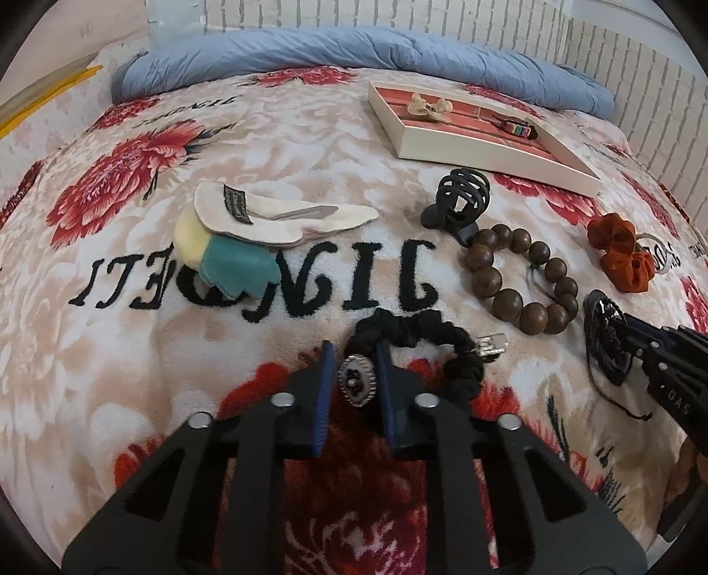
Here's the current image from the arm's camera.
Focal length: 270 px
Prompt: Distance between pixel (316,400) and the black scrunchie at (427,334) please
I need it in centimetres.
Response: 6.9 centimeters

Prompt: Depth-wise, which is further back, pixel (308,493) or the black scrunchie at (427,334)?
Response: The black scrunchie at (427,334)

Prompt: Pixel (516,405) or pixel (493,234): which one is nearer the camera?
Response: Pixel (516,405)

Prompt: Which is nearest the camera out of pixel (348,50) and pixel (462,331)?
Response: Pixel (462,331)

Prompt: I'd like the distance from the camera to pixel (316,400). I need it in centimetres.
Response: 7.9 centimeters

